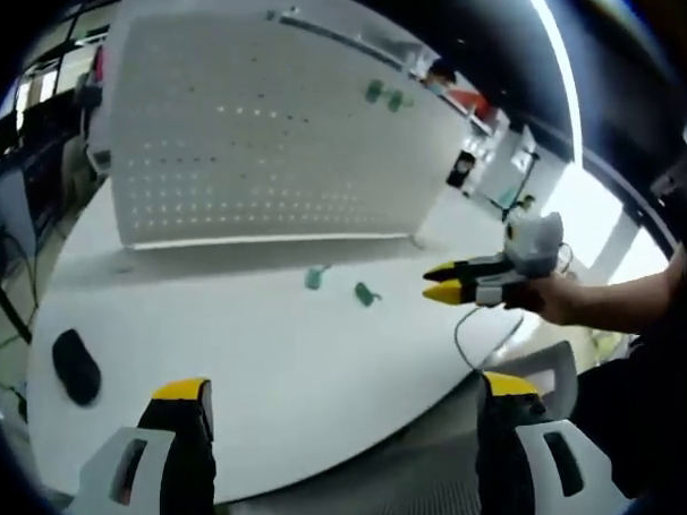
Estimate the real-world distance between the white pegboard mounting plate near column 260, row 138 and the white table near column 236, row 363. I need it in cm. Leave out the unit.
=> 31.2
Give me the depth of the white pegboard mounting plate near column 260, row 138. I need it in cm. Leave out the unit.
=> 31.5
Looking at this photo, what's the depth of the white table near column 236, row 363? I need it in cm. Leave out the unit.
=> 24.3
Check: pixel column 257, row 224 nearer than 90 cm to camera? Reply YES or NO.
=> YES
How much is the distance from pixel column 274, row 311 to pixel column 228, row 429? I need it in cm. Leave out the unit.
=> 17.9
